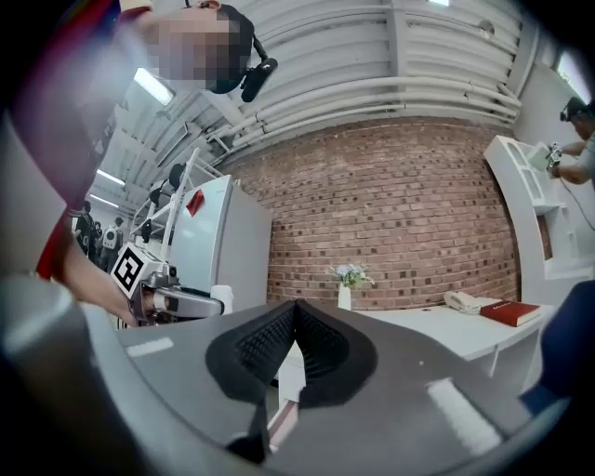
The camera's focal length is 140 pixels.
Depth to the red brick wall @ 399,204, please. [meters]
0.899 metres.

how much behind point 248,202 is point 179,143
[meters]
0.557 metres.

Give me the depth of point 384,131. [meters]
1.070 metres.

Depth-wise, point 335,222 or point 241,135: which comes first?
Point 335,222.

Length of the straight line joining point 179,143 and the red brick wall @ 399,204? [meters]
2.763 metres.

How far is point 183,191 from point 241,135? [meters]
1.096 metres.

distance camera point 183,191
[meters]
1.062 metres.

